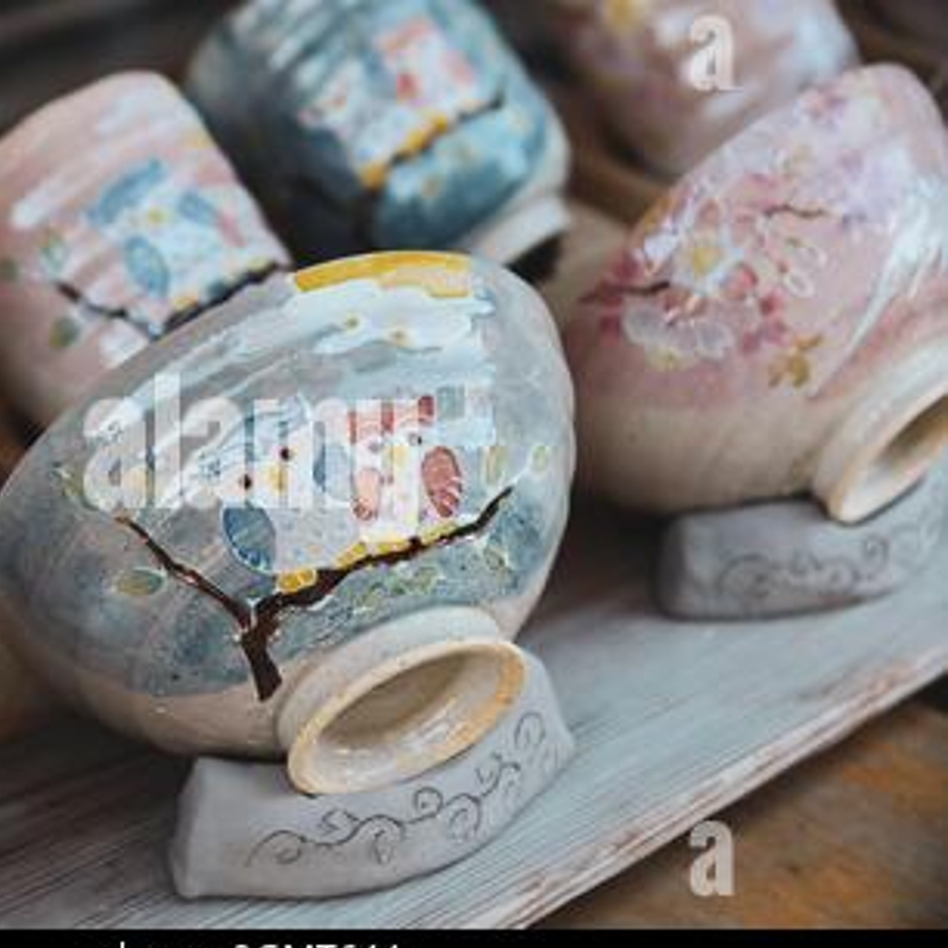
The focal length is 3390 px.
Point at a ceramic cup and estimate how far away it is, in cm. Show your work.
Location: (298, 522)
Opposite edges: (38, 664), (565, 373)
Size in the image = √((565 − 38)² + (664 − 373)²) = 602 px
Real size ≈ 11.9 cm
Distance from the camera = focal length × real size / size in the image = 3390 × 11.9 / 602 = 67.0 cm
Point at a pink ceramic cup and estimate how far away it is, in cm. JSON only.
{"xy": [91, 237], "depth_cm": 78.3}
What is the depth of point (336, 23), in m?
0.829
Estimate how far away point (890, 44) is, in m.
0.963
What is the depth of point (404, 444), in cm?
66.8
